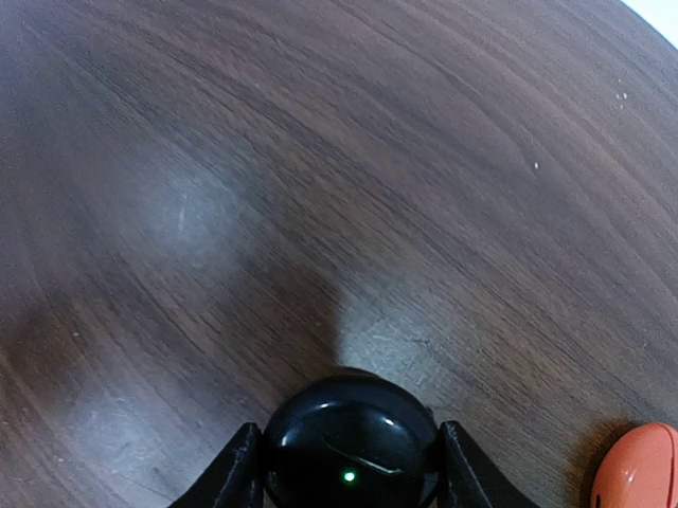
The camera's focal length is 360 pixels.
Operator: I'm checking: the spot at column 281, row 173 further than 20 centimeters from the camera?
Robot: no
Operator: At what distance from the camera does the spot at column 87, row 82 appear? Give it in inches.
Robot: approximately 5.4 inches
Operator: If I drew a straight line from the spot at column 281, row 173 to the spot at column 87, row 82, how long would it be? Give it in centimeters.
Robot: approximately 12.5 centimeters
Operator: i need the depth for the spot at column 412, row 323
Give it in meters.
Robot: approximately 0.114 meters
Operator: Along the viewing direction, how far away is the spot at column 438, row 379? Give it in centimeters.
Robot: approximately 11.0 centimeters
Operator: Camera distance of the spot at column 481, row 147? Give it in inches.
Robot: approximately 5.2 inches
